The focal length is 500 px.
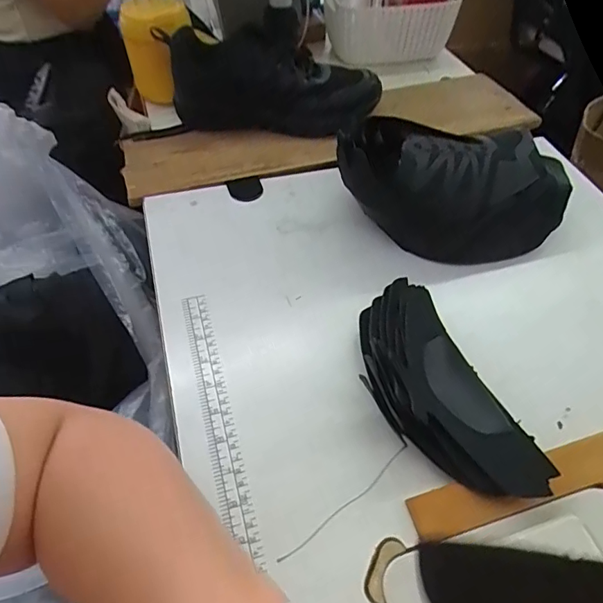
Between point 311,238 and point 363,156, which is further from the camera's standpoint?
point 311,238

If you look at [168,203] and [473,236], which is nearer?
[473,236]

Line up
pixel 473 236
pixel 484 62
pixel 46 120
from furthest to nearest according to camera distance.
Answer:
pixel 484 62 > pixel 46 120 > pixel 473 236

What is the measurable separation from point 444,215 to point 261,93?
322mm

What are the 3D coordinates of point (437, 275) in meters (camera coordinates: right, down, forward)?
(0.137, -0.026, 0.500)

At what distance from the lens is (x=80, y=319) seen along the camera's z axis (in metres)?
0.55

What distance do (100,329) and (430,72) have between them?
0.64 meters

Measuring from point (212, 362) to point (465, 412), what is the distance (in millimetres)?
212

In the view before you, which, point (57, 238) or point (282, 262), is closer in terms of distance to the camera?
point (282, 262)

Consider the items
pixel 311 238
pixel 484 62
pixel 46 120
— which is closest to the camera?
pixel 311 238

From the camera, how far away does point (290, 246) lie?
0.55 metres

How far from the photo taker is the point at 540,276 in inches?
19.63

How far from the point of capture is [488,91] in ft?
2.30

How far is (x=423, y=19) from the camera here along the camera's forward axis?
0.78 metres

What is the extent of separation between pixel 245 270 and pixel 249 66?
0.818 ft

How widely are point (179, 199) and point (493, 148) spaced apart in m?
0.34

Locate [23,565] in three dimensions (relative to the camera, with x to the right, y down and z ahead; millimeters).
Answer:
(-148, 141, 265)

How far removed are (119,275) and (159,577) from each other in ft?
1.26

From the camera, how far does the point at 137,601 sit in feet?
0.76

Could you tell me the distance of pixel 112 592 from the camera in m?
0.23

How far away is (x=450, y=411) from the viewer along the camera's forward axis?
0.38m

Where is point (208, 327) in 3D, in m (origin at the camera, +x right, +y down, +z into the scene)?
(-0.085, 0.024, 0.457)

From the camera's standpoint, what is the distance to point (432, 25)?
78.5cm
